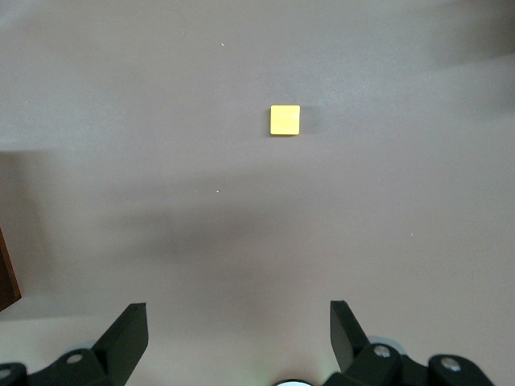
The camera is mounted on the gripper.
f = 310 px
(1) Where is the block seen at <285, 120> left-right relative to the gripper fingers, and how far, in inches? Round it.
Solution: Just about 2 inches to the right.
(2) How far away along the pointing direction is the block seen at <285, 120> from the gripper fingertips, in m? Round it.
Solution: 0.40 metres.
